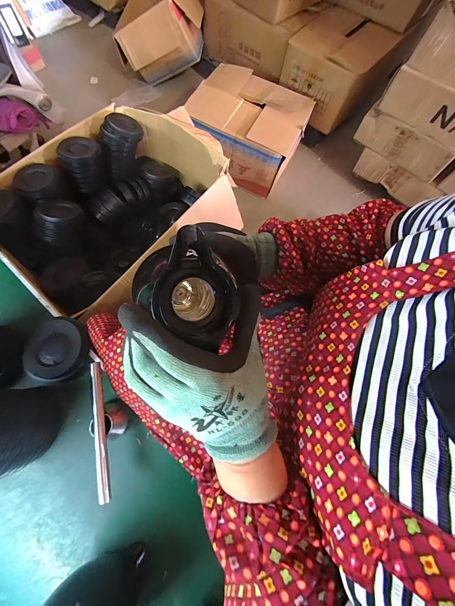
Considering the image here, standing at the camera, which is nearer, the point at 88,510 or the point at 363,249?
the point at 363,249

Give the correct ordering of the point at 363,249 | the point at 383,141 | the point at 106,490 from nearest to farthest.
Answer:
the point at 363,249 → the point at 106,490 → the point at 383,141

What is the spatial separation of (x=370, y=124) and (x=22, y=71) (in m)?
1.578

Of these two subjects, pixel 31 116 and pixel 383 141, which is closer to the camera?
pixel 31 116

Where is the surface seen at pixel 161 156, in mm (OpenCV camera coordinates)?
(-259, -576, 928)

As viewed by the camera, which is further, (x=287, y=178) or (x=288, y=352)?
(x=287, y=178)

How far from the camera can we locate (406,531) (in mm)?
191

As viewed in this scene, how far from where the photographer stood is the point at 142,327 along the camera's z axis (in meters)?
0.190

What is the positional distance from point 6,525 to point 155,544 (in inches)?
9.54

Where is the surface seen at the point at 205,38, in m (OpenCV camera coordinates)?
(-0.155, -1.862, 1.570)

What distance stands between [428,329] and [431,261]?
0.063 m

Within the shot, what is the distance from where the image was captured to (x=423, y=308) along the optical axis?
0.240 meters

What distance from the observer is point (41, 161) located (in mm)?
714

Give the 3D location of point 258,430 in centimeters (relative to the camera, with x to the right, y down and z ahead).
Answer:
(2.4, 10.2, 24.7)

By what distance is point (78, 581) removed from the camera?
0.402 metres

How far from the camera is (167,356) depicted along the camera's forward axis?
0.194 meters

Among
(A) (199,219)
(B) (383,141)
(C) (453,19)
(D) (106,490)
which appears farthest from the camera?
(B) (383,141)

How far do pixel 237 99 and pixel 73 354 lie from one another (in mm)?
1435

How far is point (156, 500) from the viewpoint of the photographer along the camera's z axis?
50.8cm

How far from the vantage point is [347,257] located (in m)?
0.392

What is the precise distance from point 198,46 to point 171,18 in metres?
0.271

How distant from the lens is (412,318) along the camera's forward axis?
245 mm

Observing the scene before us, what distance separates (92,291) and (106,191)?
0.338m
